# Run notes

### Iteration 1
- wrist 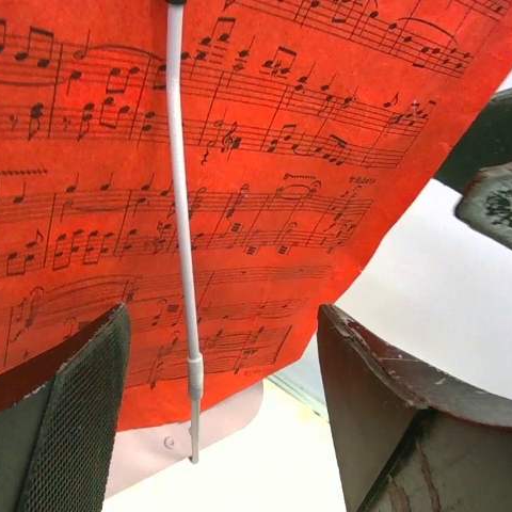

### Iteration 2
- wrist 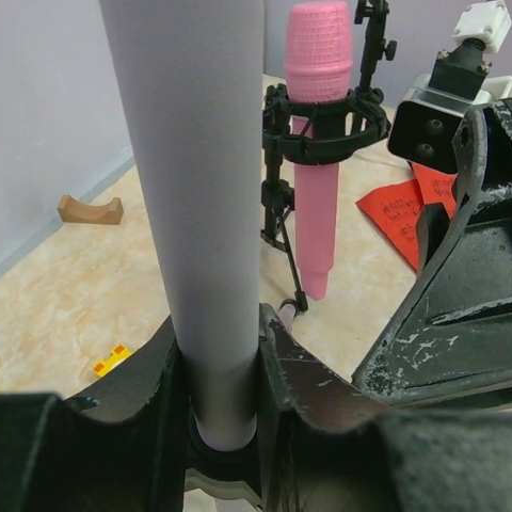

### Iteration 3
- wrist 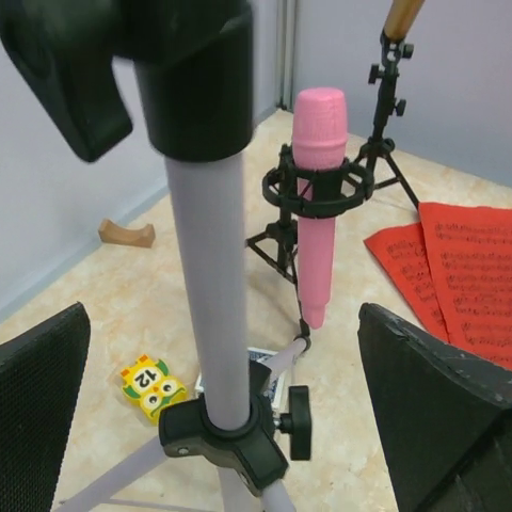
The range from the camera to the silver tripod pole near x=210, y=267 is 0.128 metres.
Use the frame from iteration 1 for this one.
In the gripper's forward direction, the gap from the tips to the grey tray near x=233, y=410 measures 0.006 metres.
